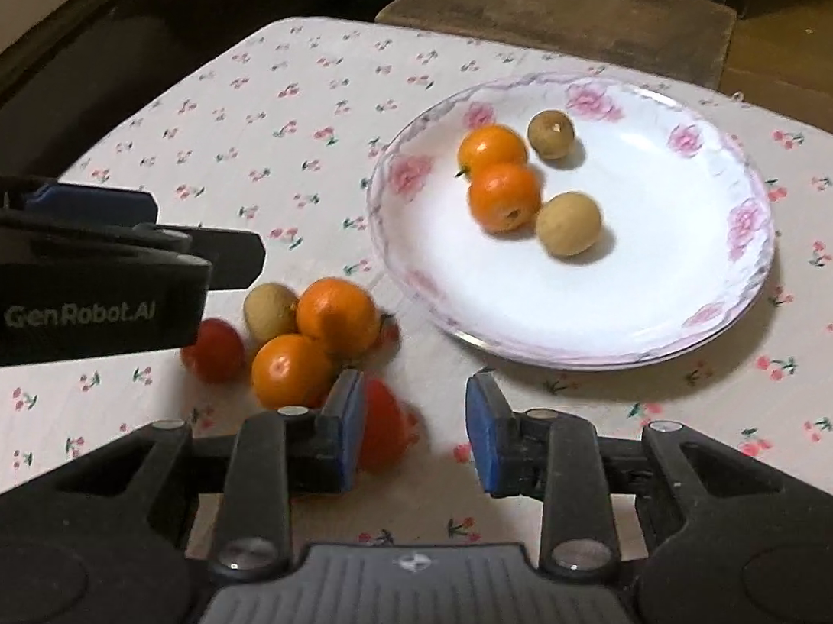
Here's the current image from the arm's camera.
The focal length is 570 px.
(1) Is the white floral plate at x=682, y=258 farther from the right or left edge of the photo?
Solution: Left.
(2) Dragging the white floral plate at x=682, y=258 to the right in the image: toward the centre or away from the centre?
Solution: Away from the centre.
